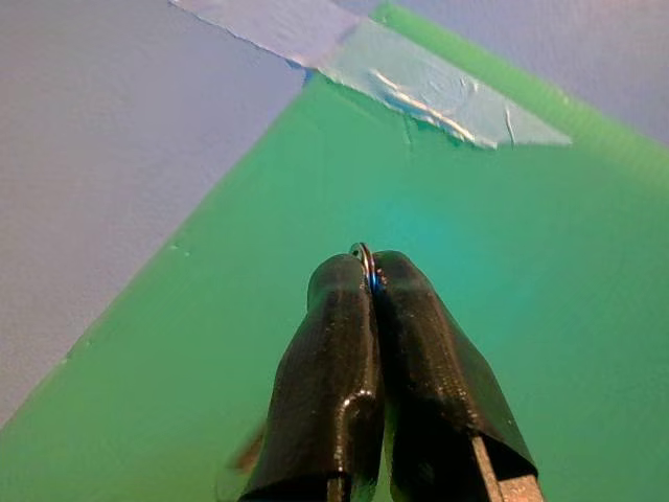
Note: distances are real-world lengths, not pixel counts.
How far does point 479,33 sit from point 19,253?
0.215 metres

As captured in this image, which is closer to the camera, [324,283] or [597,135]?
[324,283]

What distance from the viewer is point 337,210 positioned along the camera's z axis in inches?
6.21

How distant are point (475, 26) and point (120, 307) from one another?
195mm

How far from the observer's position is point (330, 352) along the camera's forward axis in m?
0.062

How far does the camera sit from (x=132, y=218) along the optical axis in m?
0.164

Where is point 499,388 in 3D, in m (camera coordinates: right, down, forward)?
(0.025, 0.022, 0.065)

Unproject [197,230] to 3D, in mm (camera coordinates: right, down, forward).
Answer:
(-52, -6, 160)

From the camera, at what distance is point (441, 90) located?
0.183 meters

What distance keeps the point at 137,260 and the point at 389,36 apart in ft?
0.482

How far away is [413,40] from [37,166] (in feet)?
0.560

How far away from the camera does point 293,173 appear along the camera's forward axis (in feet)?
0.542

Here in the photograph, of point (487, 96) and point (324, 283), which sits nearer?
point (324, 283)

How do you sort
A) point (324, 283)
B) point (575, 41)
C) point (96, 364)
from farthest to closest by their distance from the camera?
point (575, 41)
point (96, 364)
point (324, 283)

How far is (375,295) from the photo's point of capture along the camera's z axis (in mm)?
79

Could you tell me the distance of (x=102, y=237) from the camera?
161mm

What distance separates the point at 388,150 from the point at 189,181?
0.262 ft

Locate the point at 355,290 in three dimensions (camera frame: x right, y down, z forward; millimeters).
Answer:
(4, 8, 74)

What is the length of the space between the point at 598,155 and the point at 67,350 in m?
0.214

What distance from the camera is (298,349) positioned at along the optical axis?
66 mm

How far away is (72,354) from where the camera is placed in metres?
0.148

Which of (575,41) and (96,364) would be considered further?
(575,41)

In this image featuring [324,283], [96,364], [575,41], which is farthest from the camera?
[575,41]
